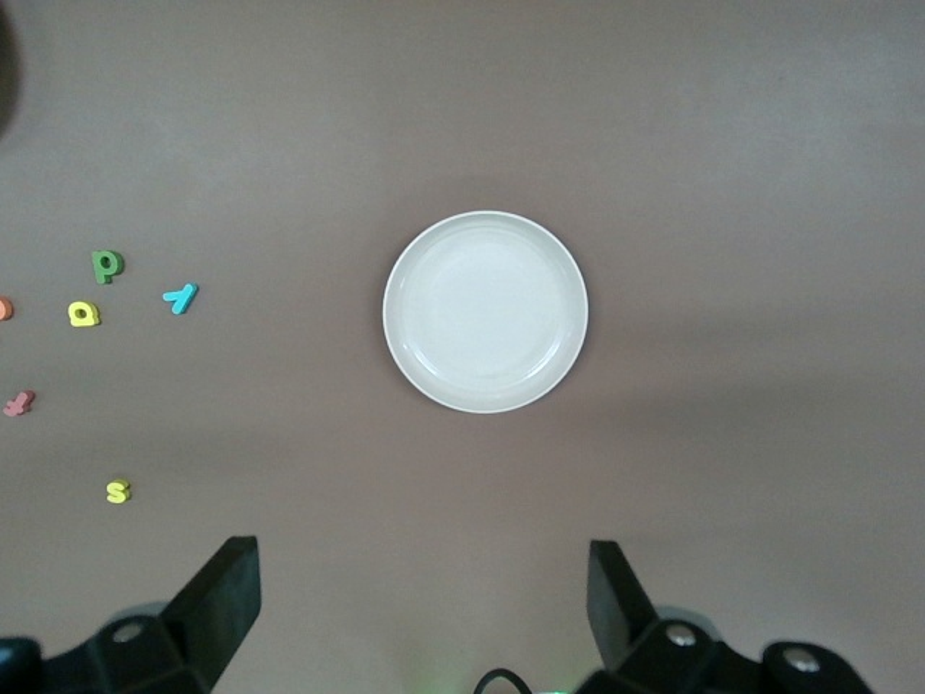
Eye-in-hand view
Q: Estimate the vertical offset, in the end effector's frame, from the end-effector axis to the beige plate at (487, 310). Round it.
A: It's 2 inches up.
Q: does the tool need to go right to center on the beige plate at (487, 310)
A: Yes.
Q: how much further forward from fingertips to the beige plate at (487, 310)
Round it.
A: That'd be 16 inches.
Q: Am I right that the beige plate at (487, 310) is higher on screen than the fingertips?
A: Yes.
